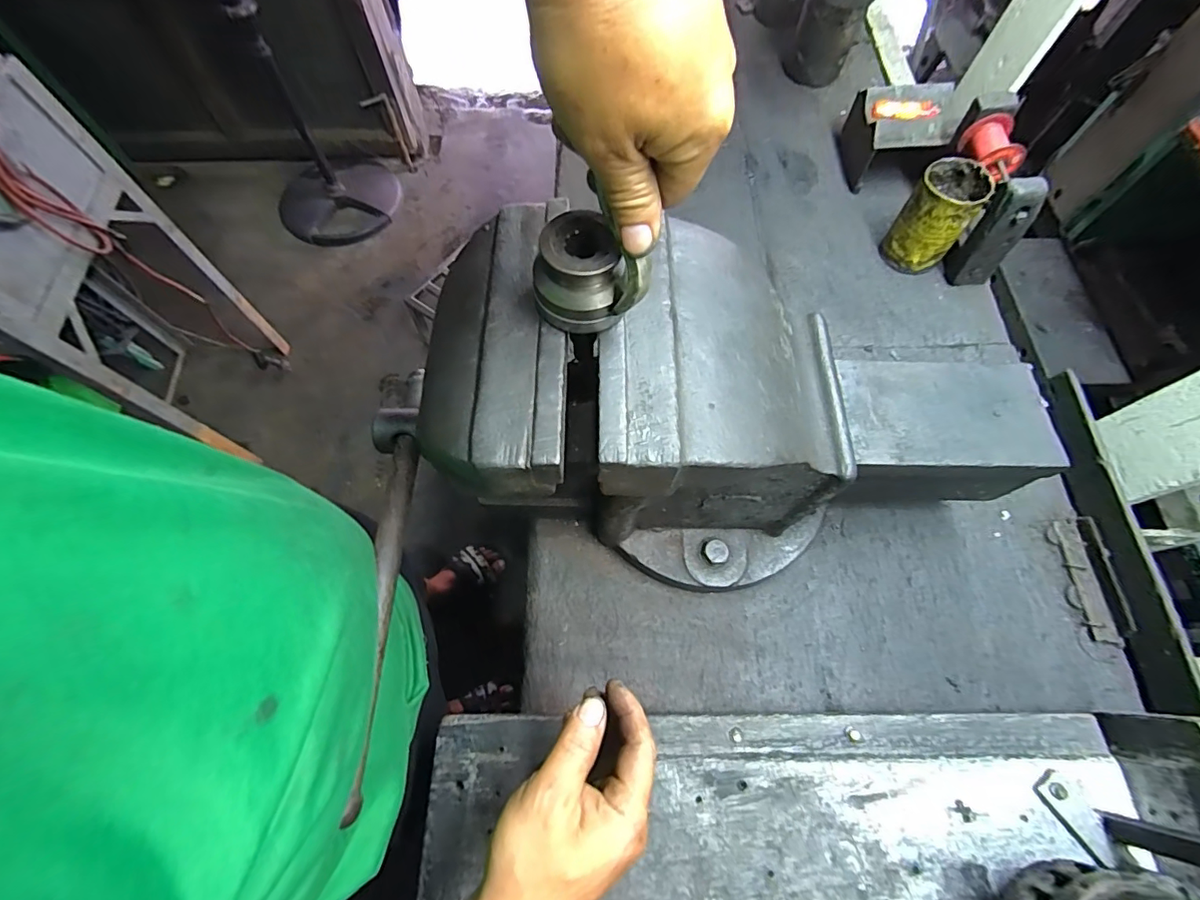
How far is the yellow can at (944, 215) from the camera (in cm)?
63.4
